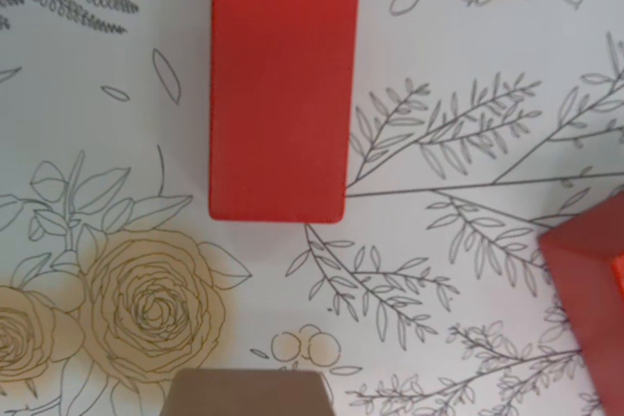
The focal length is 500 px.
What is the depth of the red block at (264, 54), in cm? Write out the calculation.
Real span ≈ 2.8 cm
Endpoints: (211, 53), (354, 58)
Span in pixels = sqrt((354 - 211)^2 + (58 - 53)^2) = 143 px
Depth = focal length * real span / span in pixels = 500 * 2.8 / 143 = 9.8 cm
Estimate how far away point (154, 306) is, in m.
0.137
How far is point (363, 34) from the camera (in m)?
0.124
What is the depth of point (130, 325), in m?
0.138
